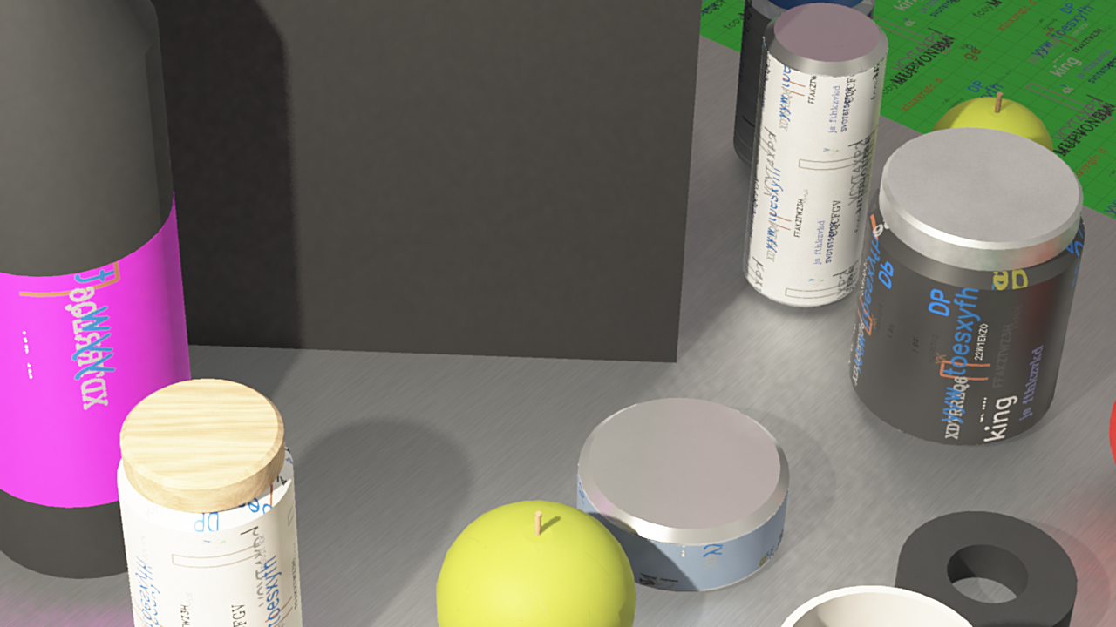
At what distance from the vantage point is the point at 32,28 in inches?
33.98

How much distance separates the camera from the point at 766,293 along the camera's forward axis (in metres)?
1.16

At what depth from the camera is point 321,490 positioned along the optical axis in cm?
105.9

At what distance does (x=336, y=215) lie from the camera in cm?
107.8

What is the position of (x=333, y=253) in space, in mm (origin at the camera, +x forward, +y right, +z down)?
(1092, -96, -25)

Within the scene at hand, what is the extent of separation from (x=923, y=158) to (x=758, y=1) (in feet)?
0.50

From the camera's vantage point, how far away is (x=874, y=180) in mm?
1232

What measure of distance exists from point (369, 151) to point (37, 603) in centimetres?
22.7

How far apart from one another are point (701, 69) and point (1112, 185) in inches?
46.06

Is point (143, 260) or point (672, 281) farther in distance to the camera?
point (672, 281)

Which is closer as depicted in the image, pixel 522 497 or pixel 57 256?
pixel 57 256

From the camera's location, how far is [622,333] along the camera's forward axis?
1116 millimetres

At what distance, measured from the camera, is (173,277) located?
0.96m

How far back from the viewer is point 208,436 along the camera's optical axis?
34.93 inches

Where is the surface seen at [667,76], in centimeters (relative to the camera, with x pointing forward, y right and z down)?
(102.8, 4.4, -9.5)

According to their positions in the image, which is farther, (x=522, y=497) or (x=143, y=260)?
(x=522, y=497)

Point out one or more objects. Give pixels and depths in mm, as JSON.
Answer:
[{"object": "jar", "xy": [966, 286], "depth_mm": 1026}]

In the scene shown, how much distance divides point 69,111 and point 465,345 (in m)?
0.29
